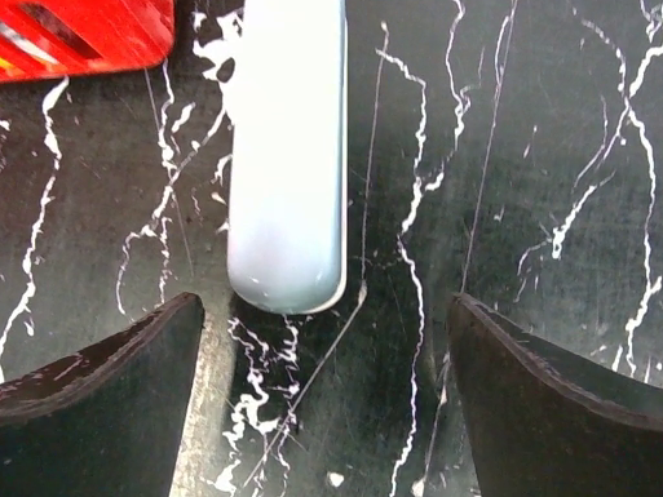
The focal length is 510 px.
Is the point at (539, 384) nearer to the camera than the point at (341, 334), or the other way round?
(1) the point at (341, 334)
(2) the point at (539, 384)
(2)
Tell me the distance from the viewpoint to the point at (301, 478).
(1) 23cm
(2) 17cm
(3) 12cm
(2)
Tell me how far into the scene the point at (27, 180) sits, measured from the camera.
(1) 43cm
(2) 28cm
(3) 18cm
(4) 12cm
(3)
What is the distance between the camera and the point at (226, 160)?
(1) 33cm
(2) 18cm
(2)
